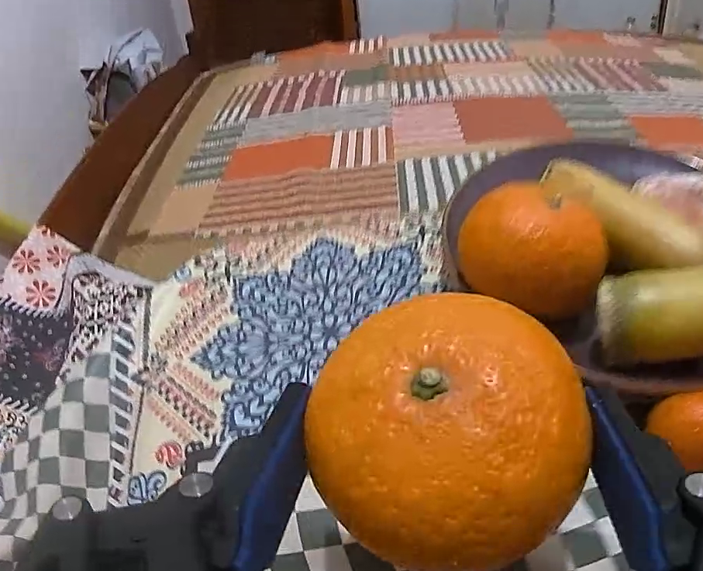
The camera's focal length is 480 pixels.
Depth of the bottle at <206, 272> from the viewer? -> I don't see any bottle in this image.
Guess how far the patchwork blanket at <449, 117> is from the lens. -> Depth: 29.6 inches.
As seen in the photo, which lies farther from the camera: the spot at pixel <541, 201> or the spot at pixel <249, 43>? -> The spot at pixel <249, 43> is further away.
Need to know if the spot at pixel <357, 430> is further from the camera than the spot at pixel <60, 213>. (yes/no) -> No
